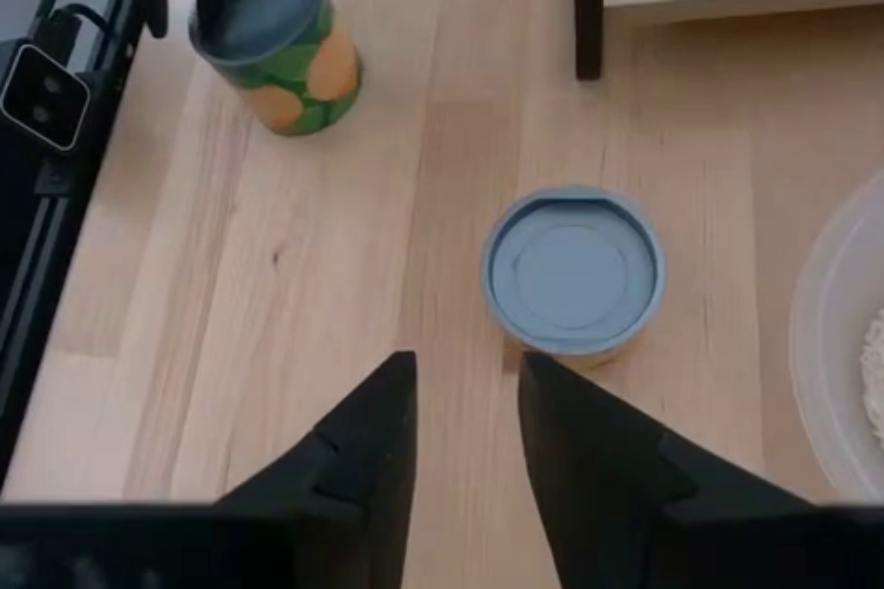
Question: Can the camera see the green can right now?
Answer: Yep.

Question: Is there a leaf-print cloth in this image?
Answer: Nope.

